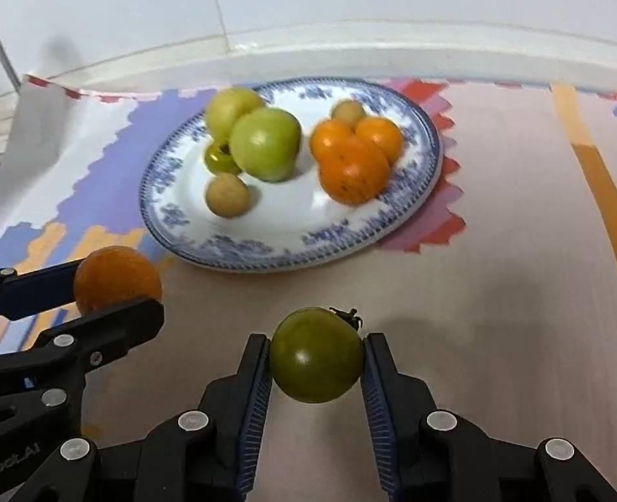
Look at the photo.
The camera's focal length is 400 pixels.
between pixel 368,286 and pixel 316,72 which is further from camera
Answer:
Pixel 316,72
What distance is there between pixel 136,331 and pixel 368,286 (m)?
Answer:
Approx. 0.120 m
Which is farther away in this picture, pixel 424,374 or pixel 162,161?
Answer:
Pixel 162,161
ok so pixel 40,185 and pixel 136,331, which one is further away from the camera in this shot
Answer:
Pixel 40,185
How far is pixel 181,230 from me, looking through this camera (m)?
Answer:
Approx. 0.244 m
